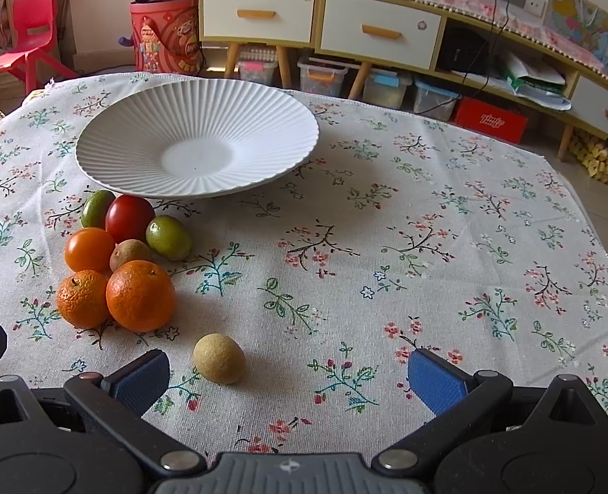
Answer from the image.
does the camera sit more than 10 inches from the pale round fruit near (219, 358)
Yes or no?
No
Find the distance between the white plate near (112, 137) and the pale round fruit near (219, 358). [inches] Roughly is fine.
About 9 inches.
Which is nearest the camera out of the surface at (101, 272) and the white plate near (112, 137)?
The surface at (101, 272) sits closer.
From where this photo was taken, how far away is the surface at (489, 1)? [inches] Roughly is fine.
The surface at (489, 1) sits about 39 inches away.
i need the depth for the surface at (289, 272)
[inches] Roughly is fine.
9 inches.
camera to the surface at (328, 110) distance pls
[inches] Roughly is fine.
Estimated at 17 inches.
